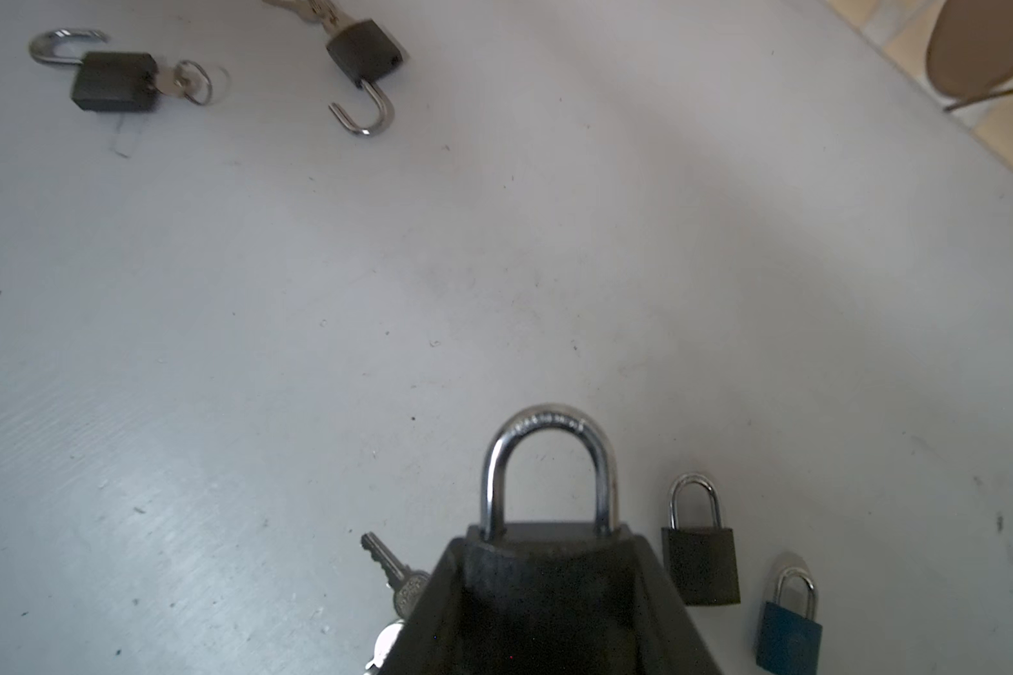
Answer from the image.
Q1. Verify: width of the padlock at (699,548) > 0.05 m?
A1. no

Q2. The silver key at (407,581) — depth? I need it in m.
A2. 0.182 m

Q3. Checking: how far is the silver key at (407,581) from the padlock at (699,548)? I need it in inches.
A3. 5.0 in

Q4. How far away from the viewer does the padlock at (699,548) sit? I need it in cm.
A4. 19.3 cm

